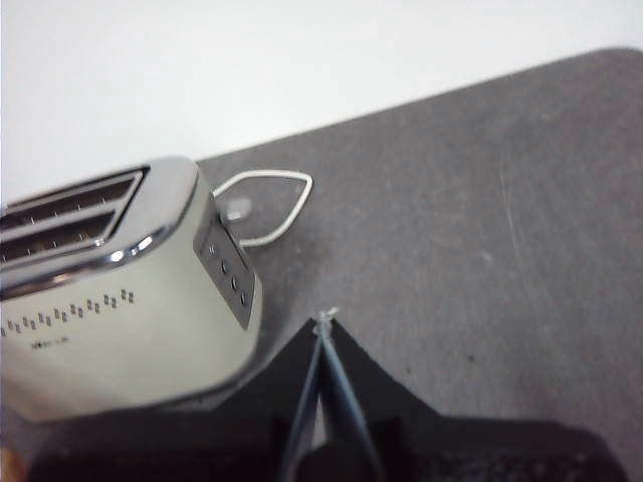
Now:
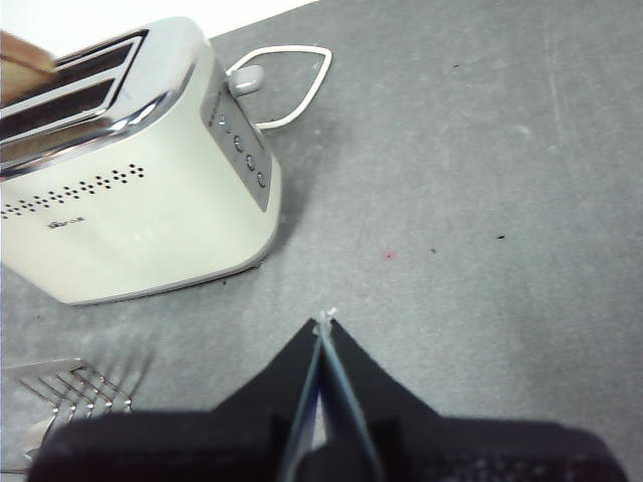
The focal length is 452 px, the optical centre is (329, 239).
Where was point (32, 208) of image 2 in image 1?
[18, 329]
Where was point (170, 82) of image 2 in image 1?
[168, 217]
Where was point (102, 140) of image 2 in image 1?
[98, 268]
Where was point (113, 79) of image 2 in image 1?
[113, 212]
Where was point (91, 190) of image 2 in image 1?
[81, 313]
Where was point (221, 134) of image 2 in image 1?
[210, 259]
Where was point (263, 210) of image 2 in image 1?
[244, 328]
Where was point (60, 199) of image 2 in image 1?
[48, 321]
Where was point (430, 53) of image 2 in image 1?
[400, 183]
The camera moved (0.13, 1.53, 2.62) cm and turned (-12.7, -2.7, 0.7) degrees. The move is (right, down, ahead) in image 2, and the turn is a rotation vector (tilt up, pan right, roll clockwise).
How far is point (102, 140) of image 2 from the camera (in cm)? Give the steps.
Same point in image 1: (98, 268)
Lens distortion: small
Corrected for the turn = (98, 268) rotated by (12.7, 2.7, -0.7) degrees = (122, 170)
Parallax in y = 170 - 140 = 30 px
Pixels from centre = 170 - 239 = -69 px
Depth = (focal length × move down - pixels from centre × move ahead) / parallax = (452 × 1.53 - (-69) × 2.62) / 30 = (691.56 - (-180.78)) / 30 = 872.34 / 30 = 29.1 cm
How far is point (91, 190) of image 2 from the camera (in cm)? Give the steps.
Same point in image 1: (81, 313)
Lens distortion: small
Corrected for the turn = (81, 313) rotated by (12.7, 2.7, -0.7) degrees = (111, 214)
Parallax in y = 214 - 190 = 24 px
Pixels from centre = 214 - 239 = -25 px
Depth = (focal length × move down - pixels from centre × move ahead) / parallax = (452 × 1.53 - (-25) × 2.62) / 24 = (691.56 - (-65.5)) / 24 = 757.06 / 24 = 31.5 cm
